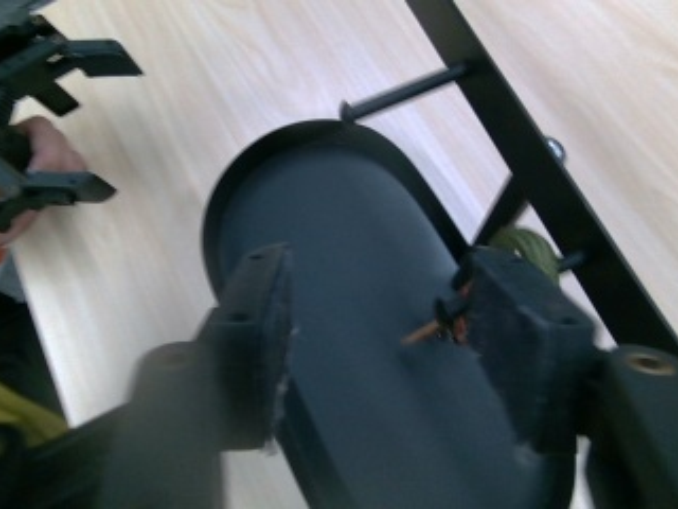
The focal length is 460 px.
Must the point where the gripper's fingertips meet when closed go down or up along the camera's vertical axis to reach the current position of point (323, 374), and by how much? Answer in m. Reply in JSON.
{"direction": "down", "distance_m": 0.071}

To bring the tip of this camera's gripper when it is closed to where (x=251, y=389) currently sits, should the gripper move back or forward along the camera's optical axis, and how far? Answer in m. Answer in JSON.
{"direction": "back", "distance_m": 0.039}

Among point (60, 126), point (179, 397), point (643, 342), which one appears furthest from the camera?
point (60, 126)

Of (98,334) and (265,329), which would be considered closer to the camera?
(265,329)

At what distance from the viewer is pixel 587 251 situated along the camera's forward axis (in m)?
0.12

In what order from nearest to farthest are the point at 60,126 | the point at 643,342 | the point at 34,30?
the point at 643,342
the point at 34,30
the point at 60,126

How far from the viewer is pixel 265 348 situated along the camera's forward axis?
0.237 ft

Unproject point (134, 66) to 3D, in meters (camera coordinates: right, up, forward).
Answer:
(-0.119, 0.110, 0.268)

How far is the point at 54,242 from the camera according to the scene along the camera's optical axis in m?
0.34

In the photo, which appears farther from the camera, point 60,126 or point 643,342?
point 60,126

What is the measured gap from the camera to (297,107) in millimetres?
350

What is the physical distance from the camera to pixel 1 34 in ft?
0.86

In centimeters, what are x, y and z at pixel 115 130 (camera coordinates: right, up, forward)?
(-17.6, 9.8, 36.2)

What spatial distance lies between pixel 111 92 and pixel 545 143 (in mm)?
363

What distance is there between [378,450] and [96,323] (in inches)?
8.32

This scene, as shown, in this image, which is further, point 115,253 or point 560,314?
point 115,253

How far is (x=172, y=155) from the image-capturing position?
1.150 ft

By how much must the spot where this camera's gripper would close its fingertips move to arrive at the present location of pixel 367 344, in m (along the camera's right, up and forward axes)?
(0.009, -0.052, 0.186)

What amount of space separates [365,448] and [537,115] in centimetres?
25.6

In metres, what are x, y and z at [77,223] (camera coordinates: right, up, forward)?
(-0.197, 0.023, 0.345)

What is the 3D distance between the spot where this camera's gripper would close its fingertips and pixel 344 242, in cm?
20.5

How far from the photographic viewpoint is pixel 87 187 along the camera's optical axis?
235 mm

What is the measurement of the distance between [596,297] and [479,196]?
211 millimetres

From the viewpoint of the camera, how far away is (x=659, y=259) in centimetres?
29.3

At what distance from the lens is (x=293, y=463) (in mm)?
280

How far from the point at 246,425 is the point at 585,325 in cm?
5.5

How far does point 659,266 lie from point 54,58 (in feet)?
1.29
